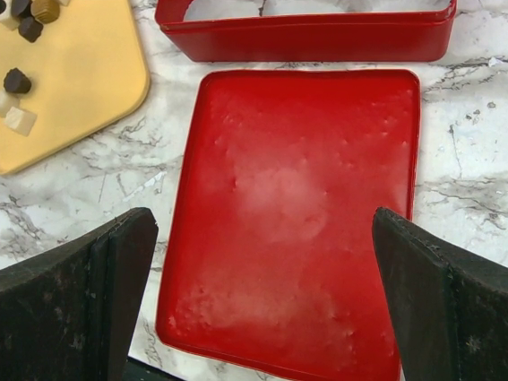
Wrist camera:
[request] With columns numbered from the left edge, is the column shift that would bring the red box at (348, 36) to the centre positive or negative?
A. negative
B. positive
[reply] A
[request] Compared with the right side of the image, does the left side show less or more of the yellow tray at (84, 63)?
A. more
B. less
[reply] A
